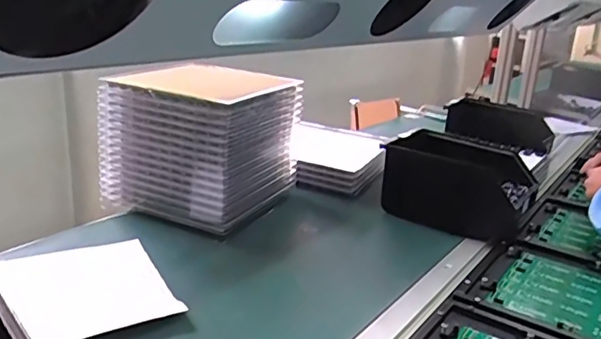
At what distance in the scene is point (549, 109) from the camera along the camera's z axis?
172.9 centimetres

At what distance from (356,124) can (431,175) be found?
0.948 metres

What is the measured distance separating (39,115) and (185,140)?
1.568 m

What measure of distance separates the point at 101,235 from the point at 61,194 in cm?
163.6

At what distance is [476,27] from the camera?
103.7 centimetres

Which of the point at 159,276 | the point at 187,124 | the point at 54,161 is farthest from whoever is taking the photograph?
the point at 54,161

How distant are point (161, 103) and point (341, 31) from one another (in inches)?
12.33

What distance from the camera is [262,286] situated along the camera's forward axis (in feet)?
2.179

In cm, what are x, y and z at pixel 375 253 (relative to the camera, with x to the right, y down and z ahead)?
(10.5, 11.8, 76.6)

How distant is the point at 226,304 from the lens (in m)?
0.620

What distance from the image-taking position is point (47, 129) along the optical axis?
212.5 cm

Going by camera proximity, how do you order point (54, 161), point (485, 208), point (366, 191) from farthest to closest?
point (54, 161) → point (366, 191) → point (485, 208)

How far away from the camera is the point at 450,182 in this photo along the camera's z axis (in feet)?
2.786

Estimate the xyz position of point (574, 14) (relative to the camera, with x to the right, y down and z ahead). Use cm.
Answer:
(70.6, -40.0, 140.5)

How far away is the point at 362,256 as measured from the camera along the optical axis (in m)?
0.756

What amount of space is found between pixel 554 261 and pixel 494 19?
463mm

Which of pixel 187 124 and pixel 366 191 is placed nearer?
pixel 187 124

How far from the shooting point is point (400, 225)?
858mm

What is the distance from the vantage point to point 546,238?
33.85 inches

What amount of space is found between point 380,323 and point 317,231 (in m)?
0.237

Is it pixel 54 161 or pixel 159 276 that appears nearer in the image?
pixel 159 276

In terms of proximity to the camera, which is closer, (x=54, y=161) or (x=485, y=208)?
(x=485, y=208)

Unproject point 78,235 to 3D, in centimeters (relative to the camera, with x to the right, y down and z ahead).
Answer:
(-31.5, 9.4, 77.5)
